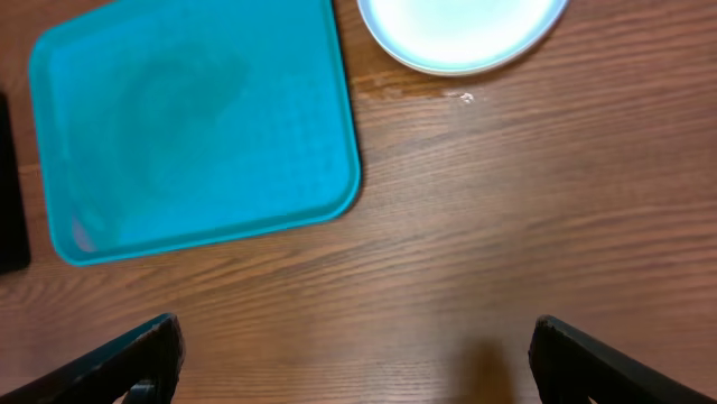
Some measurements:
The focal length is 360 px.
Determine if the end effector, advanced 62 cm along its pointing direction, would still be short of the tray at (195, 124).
no

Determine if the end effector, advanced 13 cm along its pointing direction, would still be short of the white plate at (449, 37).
yes

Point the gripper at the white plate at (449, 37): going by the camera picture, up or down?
up

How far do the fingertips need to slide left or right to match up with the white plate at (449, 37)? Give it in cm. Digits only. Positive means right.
+8.5

